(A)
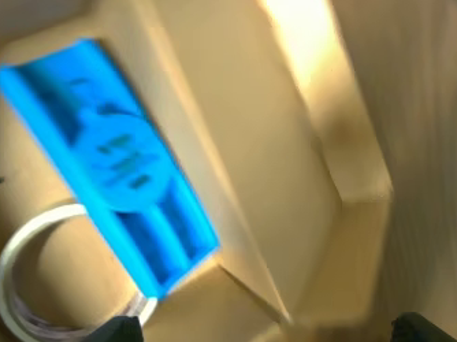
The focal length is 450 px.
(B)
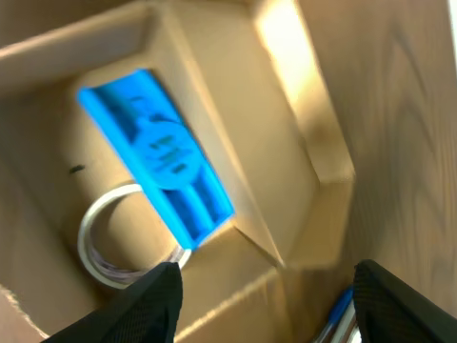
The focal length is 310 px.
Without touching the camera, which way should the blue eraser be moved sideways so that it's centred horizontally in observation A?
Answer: Right.
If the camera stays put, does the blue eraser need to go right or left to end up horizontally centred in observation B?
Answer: Right.
